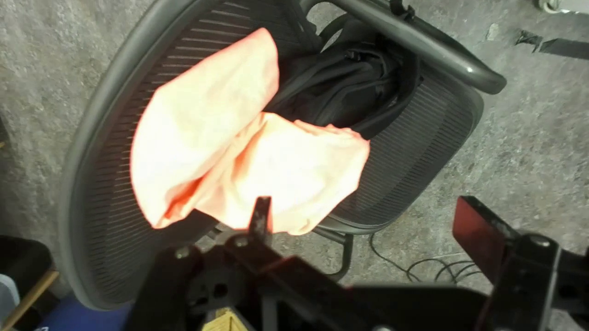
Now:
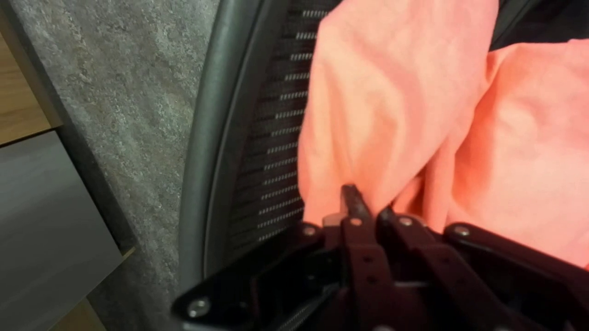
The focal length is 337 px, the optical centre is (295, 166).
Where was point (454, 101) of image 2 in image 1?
[222, 137]
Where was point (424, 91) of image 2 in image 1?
[206, 131]
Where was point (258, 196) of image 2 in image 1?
[116, 157]
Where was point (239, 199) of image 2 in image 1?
[104, 157]
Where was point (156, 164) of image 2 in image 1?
[44, 65]
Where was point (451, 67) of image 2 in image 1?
[226, 121]
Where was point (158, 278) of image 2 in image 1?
[27, 179]
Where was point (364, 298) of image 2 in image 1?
on the gripper
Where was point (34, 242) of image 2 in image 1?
out of view
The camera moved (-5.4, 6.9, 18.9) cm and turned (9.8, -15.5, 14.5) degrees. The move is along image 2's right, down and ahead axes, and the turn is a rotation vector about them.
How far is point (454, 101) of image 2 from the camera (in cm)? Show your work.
Match in image 1: (222, 137)
Lens distortion: small
Without the rotation = (222, 137) rotated by (-9.8, 15.5, -14.5) degrees = (316, 202)
Shift in x = 316 - 454 = -138 px
Pixels from centre = 316 - 295 = 21 px
Depth = (focal length * move right - pixels from centre * move ahead) / shift = (337 * (-5.4) - 21 * 18.9) / (-138) = (-1819.8 - 396.9) / (-138) = -2216.7 / (-138) = 16.1 cm
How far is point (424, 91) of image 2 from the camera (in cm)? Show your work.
Match in image 1: (206, 131)
Lens distortion: small
Without the rotation = (206, 131) rotated by (-9.8, 15.5, -14.5) degrees = (300, 200)
Shift in x = 300 - 424 = -124 px
Pixels from centre = 300 - 295 = 5 px
Depth = (focal length * move right - pixels from centre * move ahead) / shift = (337 * (-5.4) - 5 * 18.9) / (-124) = (-1819.8 - 94.5) / (-124) = -1914.3 / (-124) = 15.4 cm
